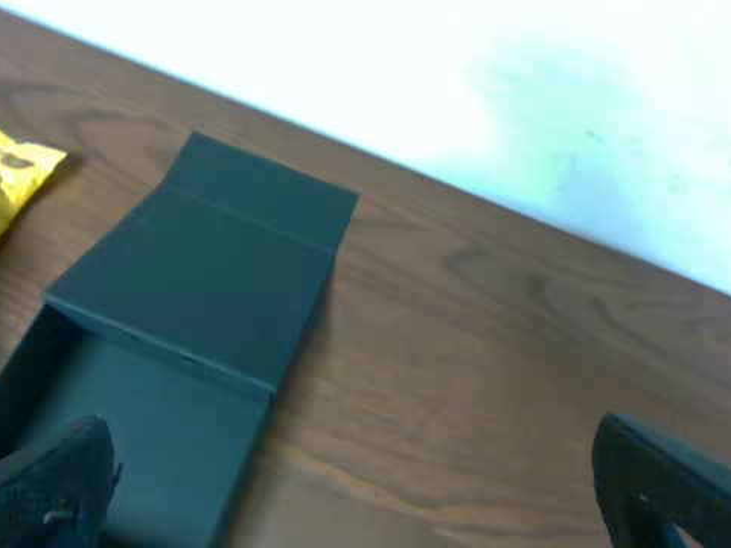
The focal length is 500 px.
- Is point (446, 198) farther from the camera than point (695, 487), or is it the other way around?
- Point (446, 198)
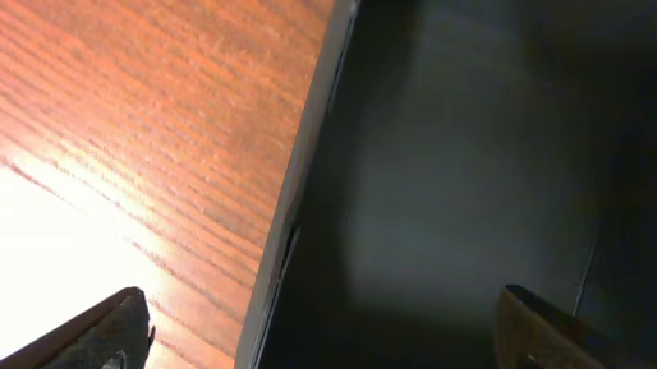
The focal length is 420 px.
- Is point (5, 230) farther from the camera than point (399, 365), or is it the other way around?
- Point (399, 365)
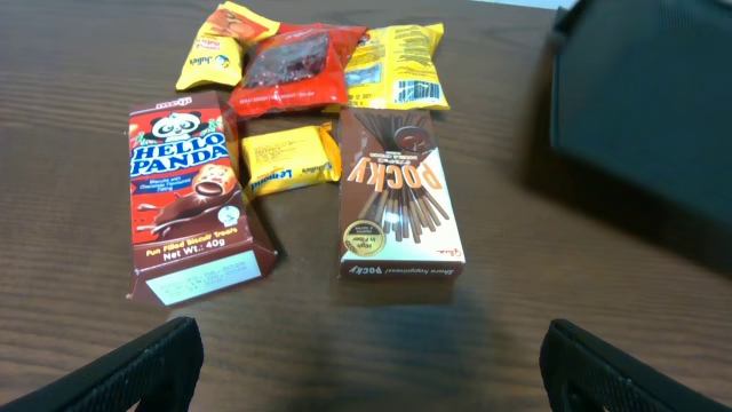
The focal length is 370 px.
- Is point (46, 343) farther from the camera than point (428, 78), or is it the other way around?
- Point (428, 78)
